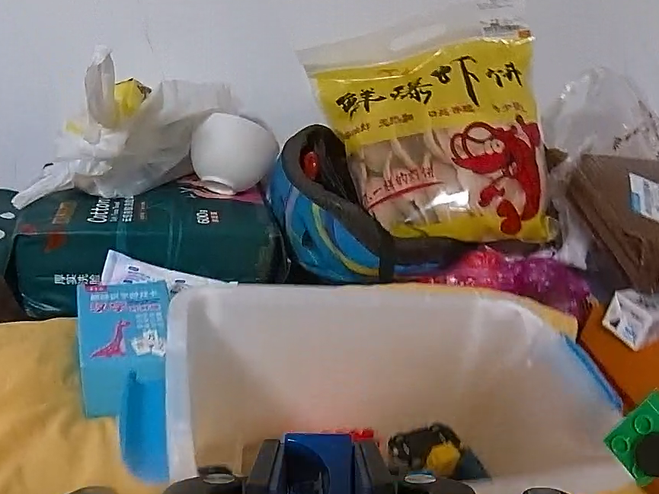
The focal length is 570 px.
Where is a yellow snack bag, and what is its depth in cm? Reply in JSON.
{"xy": [441, 143], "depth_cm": 59.5}
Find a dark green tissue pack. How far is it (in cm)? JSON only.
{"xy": [167, 242], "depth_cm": 53.7}
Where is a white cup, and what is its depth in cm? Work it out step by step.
Location: (235, 154)
Edge pixels: (191, 140), (269, 170)
Apparent span = sqrt((269 - 191)^2 + (170 - 140)^2) = 84 px
Actual span ≈ 9.2 cm
Distance from the camera = focal length * actual span / apparent span = 570 * 9.2 / 84 = 62.4 cm
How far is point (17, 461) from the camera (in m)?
0.373
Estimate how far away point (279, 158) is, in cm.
62.0
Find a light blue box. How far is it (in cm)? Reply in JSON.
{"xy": [121, 348], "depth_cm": 42.3}
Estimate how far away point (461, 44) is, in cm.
61.4
